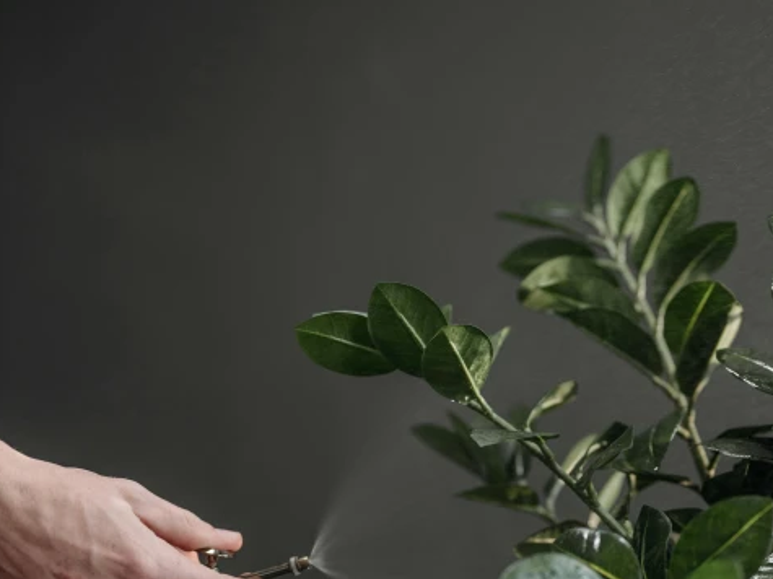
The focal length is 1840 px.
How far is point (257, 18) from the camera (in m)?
1.436
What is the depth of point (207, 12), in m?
1.445
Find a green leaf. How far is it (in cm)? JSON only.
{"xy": [573, 288], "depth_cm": 111.5}
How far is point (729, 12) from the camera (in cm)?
131.9
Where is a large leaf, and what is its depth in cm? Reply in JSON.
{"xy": [698, 330], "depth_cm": 108.6}
